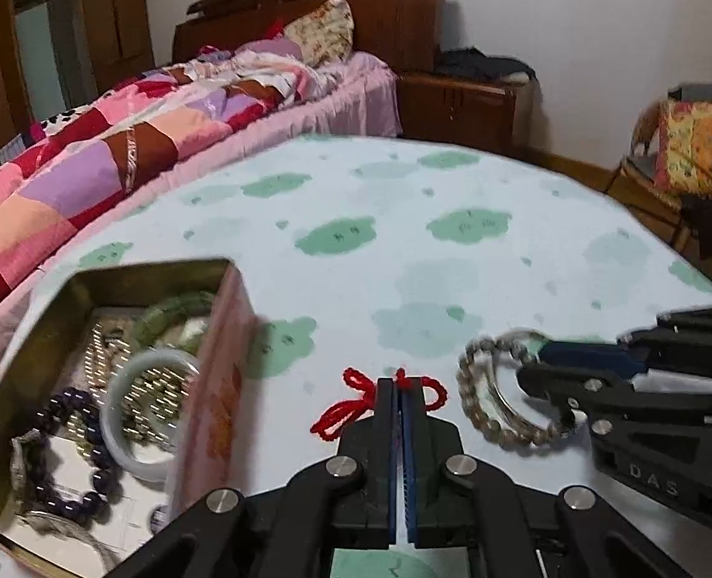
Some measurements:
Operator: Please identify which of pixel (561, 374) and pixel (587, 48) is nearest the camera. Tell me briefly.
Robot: Looks like pixel (561, 374).
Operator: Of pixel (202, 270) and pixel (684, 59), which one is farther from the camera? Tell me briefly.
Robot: It's pixel (684, 59).
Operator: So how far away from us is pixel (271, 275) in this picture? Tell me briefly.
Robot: About 280 millimetres from the camera.
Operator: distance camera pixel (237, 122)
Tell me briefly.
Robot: Looks like 1054 millimetres.
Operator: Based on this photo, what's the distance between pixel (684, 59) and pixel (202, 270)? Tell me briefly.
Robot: I get 2018 millimetres.
